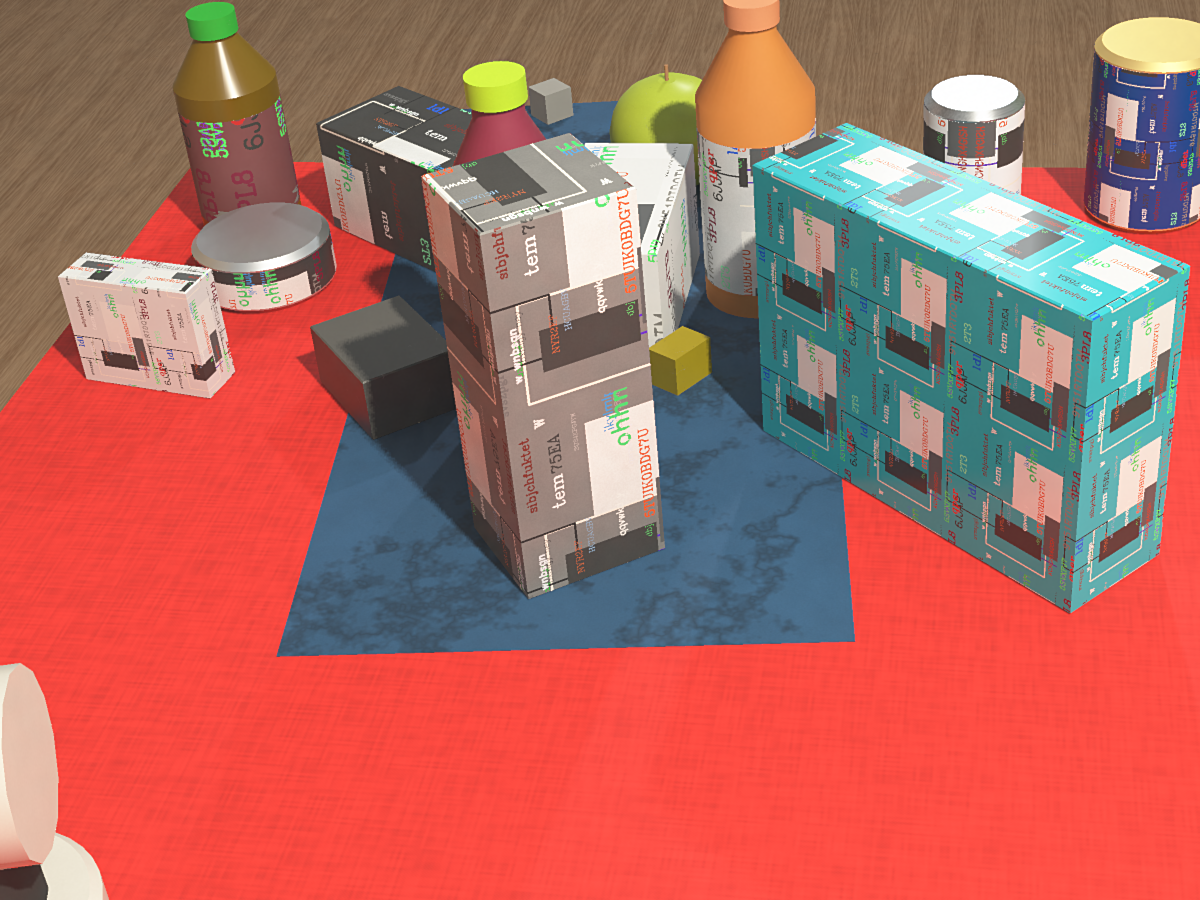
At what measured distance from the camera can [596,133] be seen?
51.87 inches

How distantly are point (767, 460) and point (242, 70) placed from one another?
43.2cm

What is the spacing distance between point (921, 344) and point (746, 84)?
22.7 cm

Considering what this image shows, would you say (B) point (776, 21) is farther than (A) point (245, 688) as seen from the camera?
Yes

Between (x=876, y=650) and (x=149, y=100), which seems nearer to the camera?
(x=876, y=650)

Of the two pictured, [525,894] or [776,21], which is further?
[776,21]

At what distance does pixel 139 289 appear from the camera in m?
1.047

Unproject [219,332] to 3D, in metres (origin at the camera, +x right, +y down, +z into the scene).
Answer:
(-0.215, -0.066, 1.074)

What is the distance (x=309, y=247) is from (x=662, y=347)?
0.802ft

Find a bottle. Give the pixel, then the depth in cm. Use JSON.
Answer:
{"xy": [232, 118], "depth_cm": 117.3}

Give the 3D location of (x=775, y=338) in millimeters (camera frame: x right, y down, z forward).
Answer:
(89, -56, 958)

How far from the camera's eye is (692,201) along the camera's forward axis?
1.127 meters

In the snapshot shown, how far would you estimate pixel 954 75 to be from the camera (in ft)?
9.932

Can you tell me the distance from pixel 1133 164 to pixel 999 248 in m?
0.329

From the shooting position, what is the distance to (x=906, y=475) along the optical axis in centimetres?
91.8

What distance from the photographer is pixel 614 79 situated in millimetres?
3124

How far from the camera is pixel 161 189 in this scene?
115.21 inches

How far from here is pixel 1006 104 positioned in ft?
3.267
